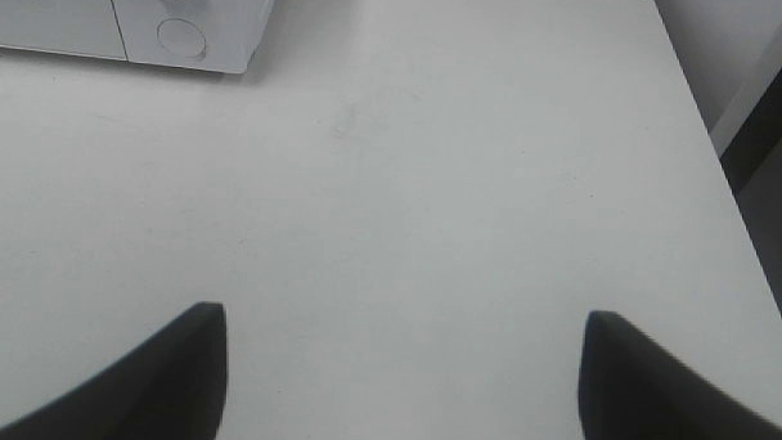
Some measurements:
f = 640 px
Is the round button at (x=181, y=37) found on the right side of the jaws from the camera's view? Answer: nope
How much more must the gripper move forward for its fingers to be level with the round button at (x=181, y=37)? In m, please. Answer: Close to 0.402 m.
